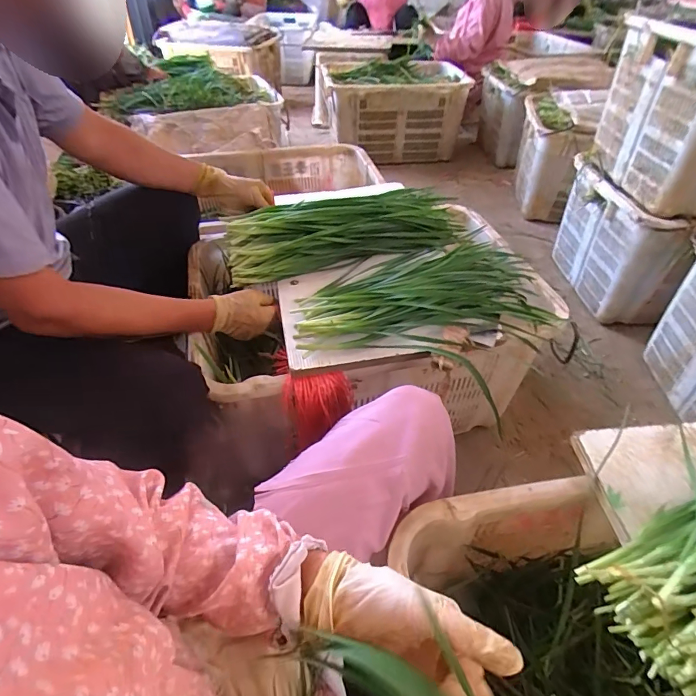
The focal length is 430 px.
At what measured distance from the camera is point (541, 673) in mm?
590

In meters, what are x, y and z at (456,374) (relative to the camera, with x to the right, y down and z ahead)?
(0.206, 0.050, 0.812)

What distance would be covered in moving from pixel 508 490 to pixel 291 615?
1.104 feet

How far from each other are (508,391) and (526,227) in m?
1.36

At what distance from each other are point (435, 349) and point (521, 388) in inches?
24.70

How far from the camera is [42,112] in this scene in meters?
0.73

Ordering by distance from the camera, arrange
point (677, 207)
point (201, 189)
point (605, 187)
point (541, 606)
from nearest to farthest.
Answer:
point (541, 606) → point (201, 189) → point (677, 207) → point (605, 187)

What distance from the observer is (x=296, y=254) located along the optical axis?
816 mm

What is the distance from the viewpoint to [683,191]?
110.9 centimetres

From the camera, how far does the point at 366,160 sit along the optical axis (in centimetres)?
144.1

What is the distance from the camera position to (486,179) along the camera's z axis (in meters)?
2.33

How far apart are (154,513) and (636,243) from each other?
134.5 centimetres

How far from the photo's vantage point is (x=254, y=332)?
2.501 ft

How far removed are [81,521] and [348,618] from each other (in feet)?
0.64

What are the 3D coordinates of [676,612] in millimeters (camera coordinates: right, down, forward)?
(314, 253, 409)

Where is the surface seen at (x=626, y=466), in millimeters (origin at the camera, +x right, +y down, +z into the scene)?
(364, 155, 561)

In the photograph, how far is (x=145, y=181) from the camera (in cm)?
84.6

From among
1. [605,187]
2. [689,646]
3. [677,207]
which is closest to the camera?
[689,646]

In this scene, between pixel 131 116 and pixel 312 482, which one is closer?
pixel 312 482

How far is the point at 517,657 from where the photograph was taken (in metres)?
0.27

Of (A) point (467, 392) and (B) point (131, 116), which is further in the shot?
(B) point (131, 116)

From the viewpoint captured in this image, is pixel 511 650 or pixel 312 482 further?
pixel 312 482

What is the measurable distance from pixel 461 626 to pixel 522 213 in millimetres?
2062
